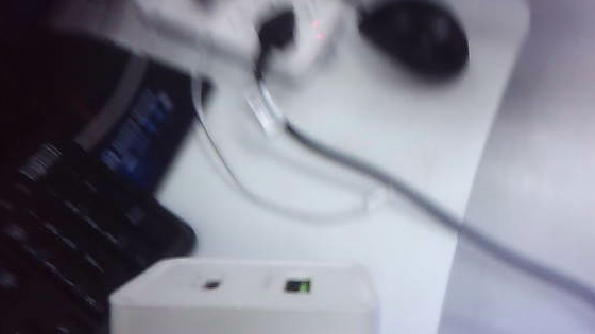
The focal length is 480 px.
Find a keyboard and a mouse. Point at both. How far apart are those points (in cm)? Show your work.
Keyboard: at (48, 240), depth ≈ 34.4 cm
Mouse: at (413, 28), depth ≈ 41.6 cm
Gap in the image plane ≈ 32.7 cm
Depth gap = 41.6 - 34.4 = 7.2 cm
Total distance = √(gap in the image plane² + depth gap²) = √(32.7² + 7.2²) = 33.5 cm
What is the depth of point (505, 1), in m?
0.464
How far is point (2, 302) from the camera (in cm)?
32.7
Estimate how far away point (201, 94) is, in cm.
43.2
